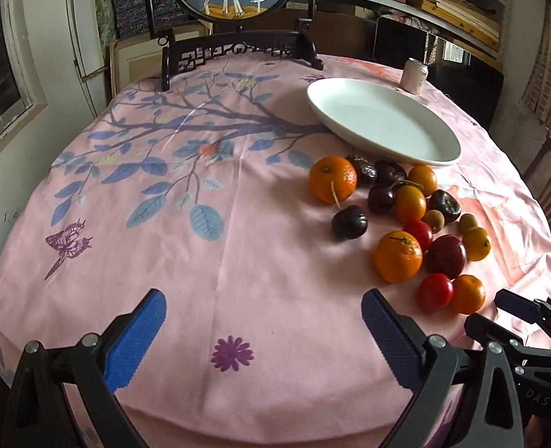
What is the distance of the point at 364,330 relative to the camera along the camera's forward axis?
15.0 cm

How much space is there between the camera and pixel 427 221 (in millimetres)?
200

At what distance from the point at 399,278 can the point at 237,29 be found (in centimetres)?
57.9

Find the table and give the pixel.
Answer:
[526, 234]

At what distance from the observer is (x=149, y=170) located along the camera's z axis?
0.243 m

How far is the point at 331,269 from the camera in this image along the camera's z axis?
0.182m

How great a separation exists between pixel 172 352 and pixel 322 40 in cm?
134.3

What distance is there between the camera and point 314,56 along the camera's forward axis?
19.55 inches

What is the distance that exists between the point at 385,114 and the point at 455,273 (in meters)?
0.297

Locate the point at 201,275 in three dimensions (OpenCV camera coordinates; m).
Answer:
(-0.055, 0.039, 0.171)

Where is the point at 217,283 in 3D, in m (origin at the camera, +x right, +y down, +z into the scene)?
(-0.042, 0.044, 0.169)

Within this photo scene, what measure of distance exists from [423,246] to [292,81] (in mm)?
386

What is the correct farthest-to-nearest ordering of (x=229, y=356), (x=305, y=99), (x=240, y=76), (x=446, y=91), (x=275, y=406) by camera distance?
(x=446, y=91) > (x=240, y=76) > (x=305, y=99) > (x=229, y=356) > (x=275, y=406)

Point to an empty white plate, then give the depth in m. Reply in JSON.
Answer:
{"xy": [384, 126], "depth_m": 0.321}

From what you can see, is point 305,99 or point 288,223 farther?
point 305,99

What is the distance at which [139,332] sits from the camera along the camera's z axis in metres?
0.079

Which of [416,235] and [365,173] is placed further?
[365,173]

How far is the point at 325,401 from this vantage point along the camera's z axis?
117mm

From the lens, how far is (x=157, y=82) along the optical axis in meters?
0.434
